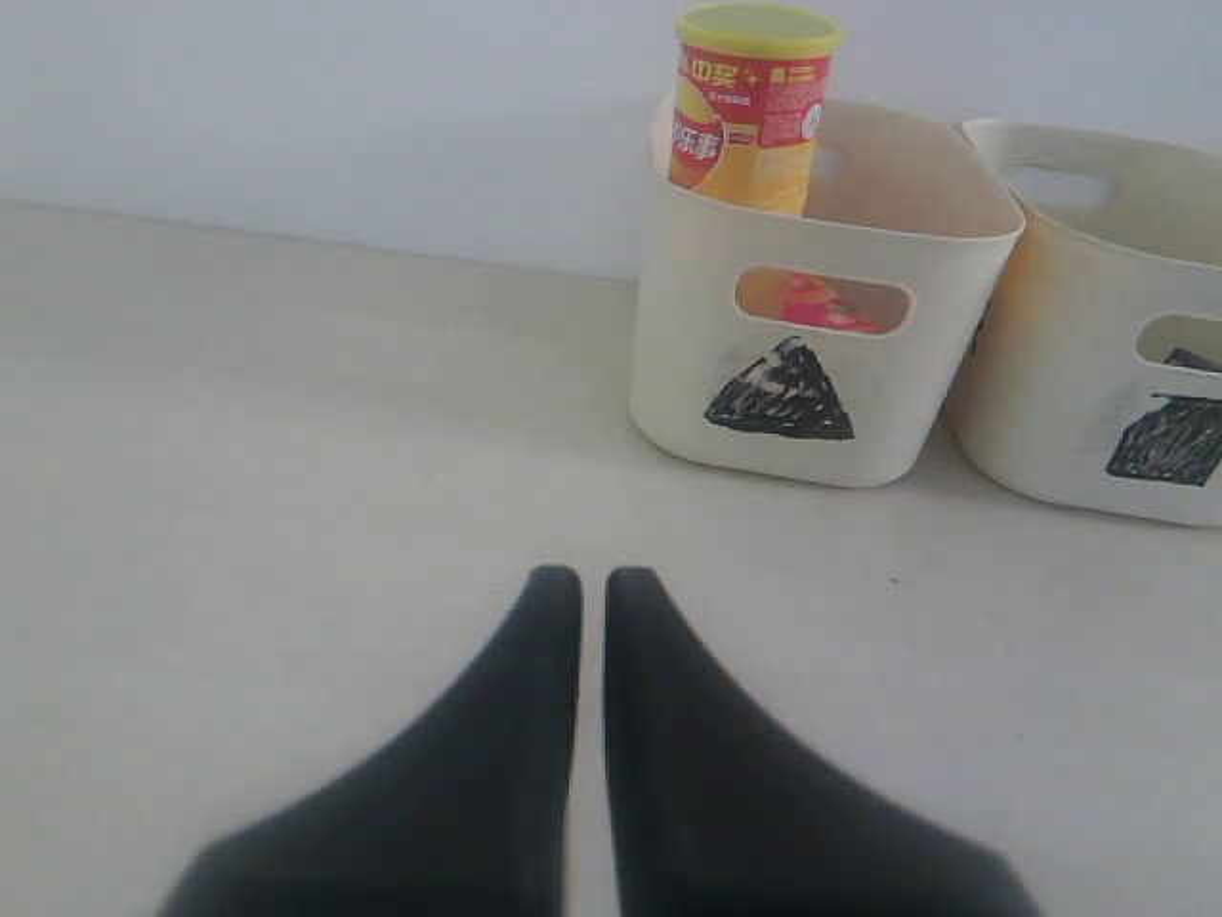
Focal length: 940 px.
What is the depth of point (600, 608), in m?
0.105
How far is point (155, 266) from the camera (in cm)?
61.0
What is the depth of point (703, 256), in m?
0.419
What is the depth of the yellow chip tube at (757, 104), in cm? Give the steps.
Actual size ≈ 6.4 cm
Edges: (676, 88), (820, 117)
Size in the image = √((820 - 676)² + (117 - 88)²) = 147 px
Depth = focal length × actual size / size in the image = 940 × 6.4 / 147 = 40.9 cm
